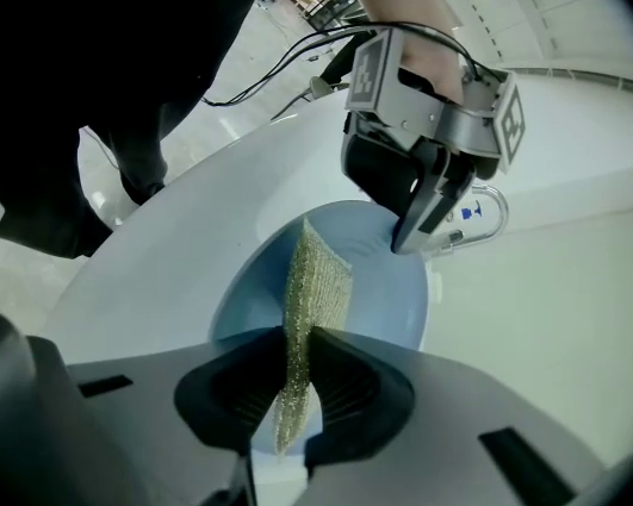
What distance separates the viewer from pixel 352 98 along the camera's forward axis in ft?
0.324

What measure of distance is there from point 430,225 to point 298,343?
0.462 ft

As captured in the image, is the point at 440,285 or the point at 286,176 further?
the point at 440,285

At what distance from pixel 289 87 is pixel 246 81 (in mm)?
376

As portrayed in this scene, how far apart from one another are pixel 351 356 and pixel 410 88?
0.482 feet

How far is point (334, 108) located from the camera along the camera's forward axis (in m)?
0.250

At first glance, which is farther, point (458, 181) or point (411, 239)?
point (411, 239)

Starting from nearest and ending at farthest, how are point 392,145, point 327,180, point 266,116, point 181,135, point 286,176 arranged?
point 392,145, point 286,176, point 327,180, point 181,135, point 266,116

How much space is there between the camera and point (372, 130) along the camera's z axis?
0.436 ft

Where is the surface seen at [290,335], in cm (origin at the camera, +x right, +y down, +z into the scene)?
(-1.5, 4.9, 10.1)

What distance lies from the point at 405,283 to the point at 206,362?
20.6 cm

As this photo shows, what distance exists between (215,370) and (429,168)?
0.185 m

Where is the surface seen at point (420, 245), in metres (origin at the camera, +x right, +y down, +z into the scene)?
(0.100, -0.006, 0.162)

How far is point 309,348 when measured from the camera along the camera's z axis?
103 millimetres

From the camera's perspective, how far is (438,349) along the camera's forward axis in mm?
441

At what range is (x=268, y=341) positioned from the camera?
0.091 m

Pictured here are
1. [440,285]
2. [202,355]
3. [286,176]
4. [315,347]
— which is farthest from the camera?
[440,285]

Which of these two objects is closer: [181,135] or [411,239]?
[411,239]

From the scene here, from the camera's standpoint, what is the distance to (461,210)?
0.424 m

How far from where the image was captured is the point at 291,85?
1195mm

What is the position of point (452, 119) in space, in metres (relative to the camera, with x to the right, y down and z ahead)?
(0.088, -0.081, 0.082)

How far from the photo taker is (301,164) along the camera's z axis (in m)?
0.191

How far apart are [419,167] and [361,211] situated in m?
0.067
